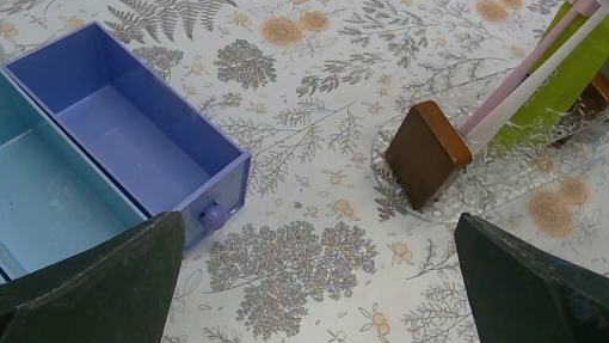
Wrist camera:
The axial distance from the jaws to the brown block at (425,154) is 15.6 centimetres.
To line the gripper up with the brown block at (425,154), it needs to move 7.7 centimetres right.
